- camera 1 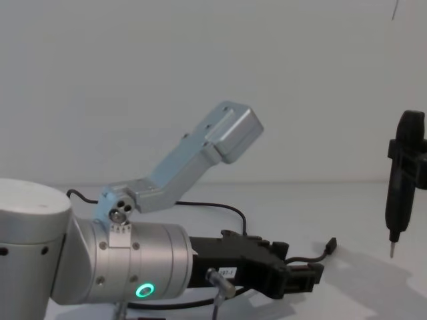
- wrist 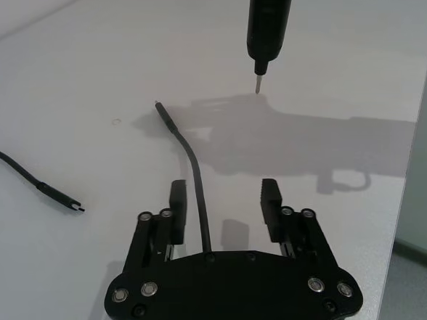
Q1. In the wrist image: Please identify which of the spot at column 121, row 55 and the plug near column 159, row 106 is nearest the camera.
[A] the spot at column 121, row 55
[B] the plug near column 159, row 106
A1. [B]

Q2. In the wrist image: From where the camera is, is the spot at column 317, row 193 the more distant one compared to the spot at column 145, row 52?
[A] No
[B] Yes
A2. [A]

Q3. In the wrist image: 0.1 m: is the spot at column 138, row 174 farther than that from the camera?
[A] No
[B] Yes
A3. [B]

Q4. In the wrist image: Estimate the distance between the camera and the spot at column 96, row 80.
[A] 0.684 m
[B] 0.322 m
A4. [B]

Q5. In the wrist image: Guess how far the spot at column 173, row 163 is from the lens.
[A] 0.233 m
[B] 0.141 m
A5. [A]

